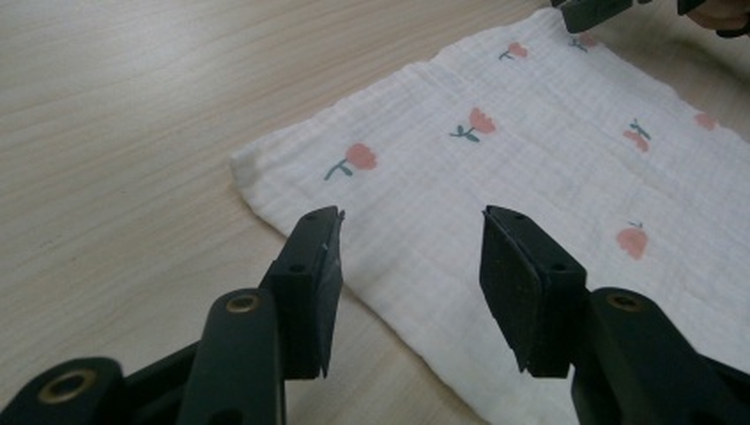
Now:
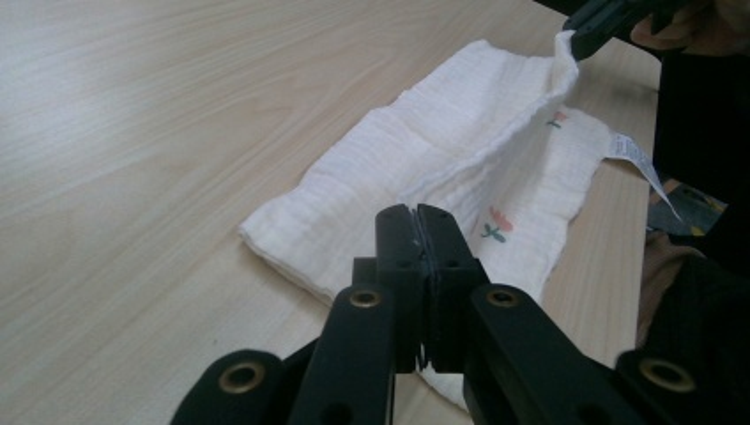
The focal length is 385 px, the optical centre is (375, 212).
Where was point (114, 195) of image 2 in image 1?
hidden
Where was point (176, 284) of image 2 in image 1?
[364, 384]
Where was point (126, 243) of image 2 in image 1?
hidden
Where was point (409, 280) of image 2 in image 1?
on the gripper
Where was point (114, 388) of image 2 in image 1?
out of view
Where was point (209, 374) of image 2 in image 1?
on the gripper
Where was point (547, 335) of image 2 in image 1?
on the gripper
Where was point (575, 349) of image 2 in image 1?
on the gripper
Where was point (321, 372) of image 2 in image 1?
on the gripper
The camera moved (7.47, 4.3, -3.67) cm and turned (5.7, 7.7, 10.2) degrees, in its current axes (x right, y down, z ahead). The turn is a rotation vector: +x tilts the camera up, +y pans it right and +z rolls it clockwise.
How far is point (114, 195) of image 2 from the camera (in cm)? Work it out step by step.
Same point in image 1: hidden, so can't triangulate
Depth ≈ 18.1 cm
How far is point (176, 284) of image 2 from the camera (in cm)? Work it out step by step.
Same point in image 1: (364, 384)
Lens distortion: small
Corrected for the turn = (364, 384) rotated by (-5.7, -7.7, -10.2) degrees = (346, 438)
Shift in x = 346 - 176 = 170 px
Pixels from centre = 346 - 375 = -29 px
Depth = (focal length × move right - pixels from centre × move ahead) / shift = (385 × 7.47 - (-29) × (-3.67)) / 170 = (2875.95 - 106.43) / 170 = 2769.52 / 170 = 16.3 cm
